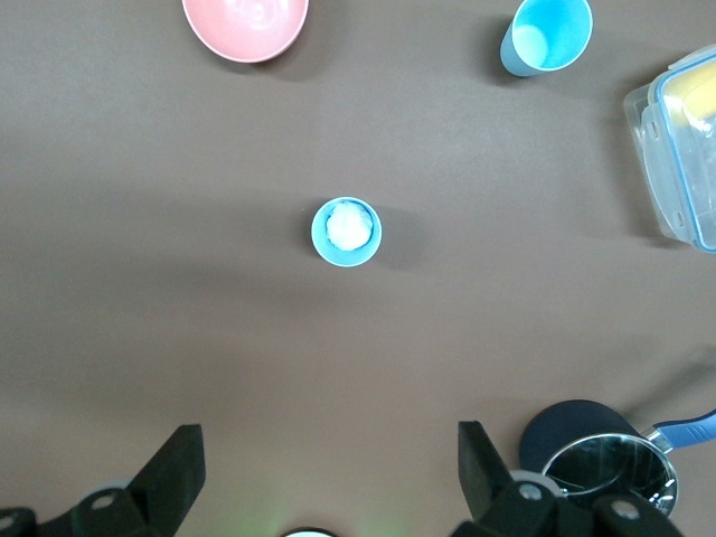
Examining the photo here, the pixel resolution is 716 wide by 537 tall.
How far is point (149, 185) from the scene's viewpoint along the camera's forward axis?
21.78 inches

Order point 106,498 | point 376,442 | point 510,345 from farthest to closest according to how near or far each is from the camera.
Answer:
point 376,442, point 510,345, point 106,498

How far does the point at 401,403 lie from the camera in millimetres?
611

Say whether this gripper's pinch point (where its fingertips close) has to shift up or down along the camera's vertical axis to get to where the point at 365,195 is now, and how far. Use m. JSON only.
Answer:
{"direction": "up", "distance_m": 0.154}

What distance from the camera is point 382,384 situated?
0.605 metres

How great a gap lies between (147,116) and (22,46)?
164 mm

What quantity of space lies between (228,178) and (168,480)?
18.67 inches

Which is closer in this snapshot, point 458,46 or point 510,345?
point 458,46

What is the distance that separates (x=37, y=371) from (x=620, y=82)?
86.7 centimetres

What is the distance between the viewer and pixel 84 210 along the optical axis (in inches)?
22.22

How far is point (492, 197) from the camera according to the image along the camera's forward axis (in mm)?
539

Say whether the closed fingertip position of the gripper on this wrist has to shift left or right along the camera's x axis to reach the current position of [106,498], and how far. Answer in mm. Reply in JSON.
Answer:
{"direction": "left", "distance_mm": 51}

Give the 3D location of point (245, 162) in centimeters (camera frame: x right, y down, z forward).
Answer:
(-14.5, -13.5, 54.2)

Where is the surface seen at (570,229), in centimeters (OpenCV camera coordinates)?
(26.4, -5.1, 54.4)

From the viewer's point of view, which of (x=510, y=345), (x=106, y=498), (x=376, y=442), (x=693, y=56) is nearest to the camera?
(x=106, y=498)

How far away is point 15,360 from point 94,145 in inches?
13.42

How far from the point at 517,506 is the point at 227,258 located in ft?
1.718

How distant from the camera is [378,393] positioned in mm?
609

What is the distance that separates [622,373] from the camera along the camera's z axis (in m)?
0.586

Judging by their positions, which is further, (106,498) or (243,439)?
(243,439)

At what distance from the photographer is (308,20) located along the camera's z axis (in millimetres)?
500

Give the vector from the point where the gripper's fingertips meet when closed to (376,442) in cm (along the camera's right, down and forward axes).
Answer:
(3.3, 19.1, 46.4)

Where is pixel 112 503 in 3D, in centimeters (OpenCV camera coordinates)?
(-5.9, 5.6, 10.2)

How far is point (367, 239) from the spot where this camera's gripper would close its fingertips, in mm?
386

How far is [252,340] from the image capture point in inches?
23.55

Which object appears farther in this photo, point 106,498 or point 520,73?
point 520,73

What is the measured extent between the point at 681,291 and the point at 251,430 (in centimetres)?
61.7
